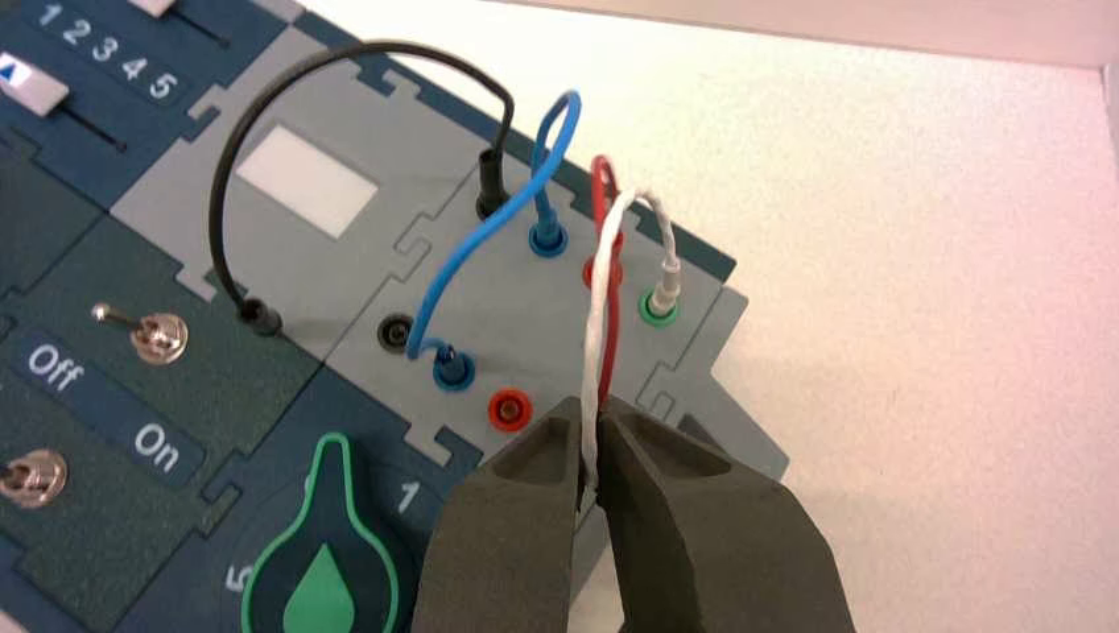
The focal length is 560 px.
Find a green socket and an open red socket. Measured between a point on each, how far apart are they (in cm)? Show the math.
Green socket: pixel (659, 307), depth ≈ 18.9 cm
Open red socket: pixel (510, 410), depth ≈ 18.4 cm
Difference across the image ≈ 6.0 cm
Depth difference = 18.9 − 18.4 = 0.5 cm
Distance = √(difference across the image² + depth difference²) = √(6.0² + 0.5²) = 6.0 cm
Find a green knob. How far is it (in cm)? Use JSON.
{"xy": [323, 580], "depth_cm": 15.0}
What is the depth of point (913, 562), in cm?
25.7
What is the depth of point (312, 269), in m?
0.196
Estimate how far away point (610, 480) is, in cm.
11.9
